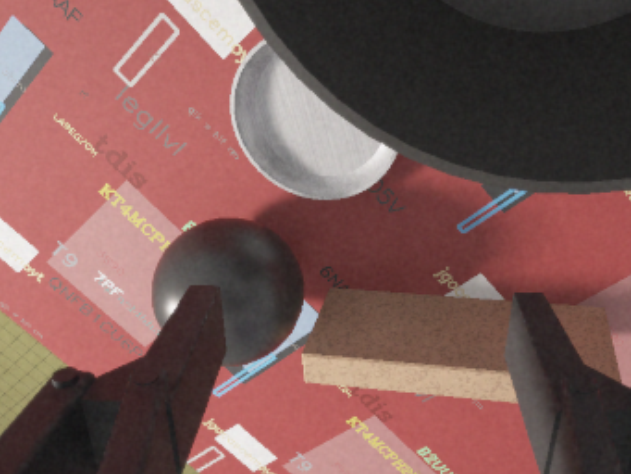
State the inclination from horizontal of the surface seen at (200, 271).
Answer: 48 degrees
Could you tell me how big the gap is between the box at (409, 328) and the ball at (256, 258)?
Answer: 6 millimeters
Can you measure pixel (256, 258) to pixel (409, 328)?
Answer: 64 millimeters
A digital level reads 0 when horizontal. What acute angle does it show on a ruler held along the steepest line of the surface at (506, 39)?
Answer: 75 degrees
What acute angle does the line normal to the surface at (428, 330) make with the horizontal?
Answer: 0 degrees
